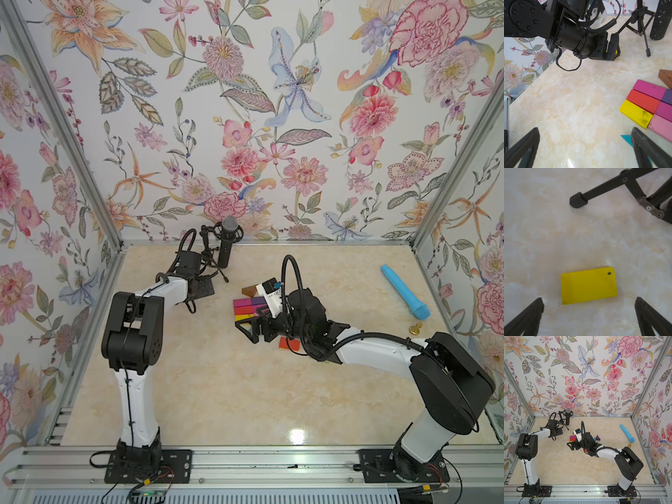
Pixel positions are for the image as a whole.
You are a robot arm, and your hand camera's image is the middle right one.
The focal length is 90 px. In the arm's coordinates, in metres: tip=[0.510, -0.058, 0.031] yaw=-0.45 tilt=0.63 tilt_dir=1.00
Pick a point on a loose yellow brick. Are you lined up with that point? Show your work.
Loose yellow brick: pixel (589, 286)
Where the gripper would land if lowered straight down: (589, 301)
Offset right in the picture ≈ 0.000 m
Offset up in the picture ≈ 0.014 m
Picture right, in the arm's axes = (cos(yaw), sin(yaw)) = (cos(-0.45), sin(-0.45)) = (0.900, -0.435)
Picture up, in the arm's axes = (-sin(yaw), cos(yaw)) = (0.435, 0.900)
Move = offset right × picture right + offset up × picture up = 0.000 × (0.900, -0.435) + 0.014 × (0.435, 0.900) = (0.006, 0.013) m
Goal = tip + move = (0.510, -0.058) + (0.006, 0.013) = (0.516, -0.045) m
Length of the move = √(0.006² + 0.013²) = 0.014 m
Lined up (within 0.02 m)? 0.014 < 0.02, so yes
